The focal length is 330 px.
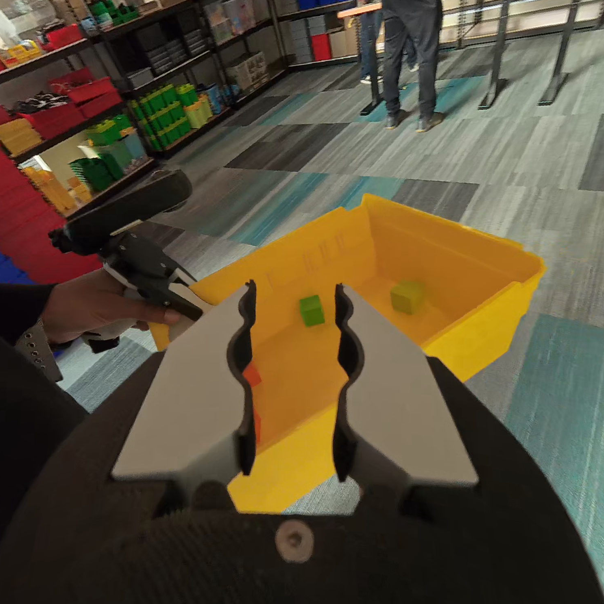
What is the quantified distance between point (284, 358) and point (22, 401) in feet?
0.745

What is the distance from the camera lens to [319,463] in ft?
0.719

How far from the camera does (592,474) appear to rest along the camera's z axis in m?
0.927

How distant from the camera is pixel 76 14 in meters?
3.037

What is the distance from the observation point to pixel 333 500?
1.038 m

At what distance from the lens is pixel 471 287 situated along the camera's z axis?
30.2 centimetres

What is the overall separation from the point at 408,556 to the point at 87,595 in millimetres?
45

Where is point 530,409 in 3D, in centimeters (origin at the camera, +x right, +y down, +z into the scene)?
(76.2, 36.1, 108.6)

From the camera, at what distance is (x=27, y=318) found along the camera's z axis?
0.304 metres

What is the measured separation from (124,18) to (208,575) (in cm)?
446.6

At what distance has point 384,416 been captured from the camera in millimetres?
74

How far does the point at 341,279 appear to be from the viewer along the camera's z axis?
16.22 inches

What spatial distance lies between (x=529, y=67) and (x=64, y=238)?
160.88 inches

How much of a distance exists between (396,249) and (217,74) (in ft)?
16.660

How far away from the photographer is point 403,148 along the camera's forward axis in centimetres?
258.7

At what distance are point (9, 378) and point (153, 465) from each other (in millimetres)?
269

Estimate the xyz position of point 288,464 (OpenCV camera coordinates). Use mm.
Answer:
(-8, 102, 201)

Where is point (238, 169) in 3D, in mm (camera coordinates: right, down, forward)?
(-592, -1216, 3087)
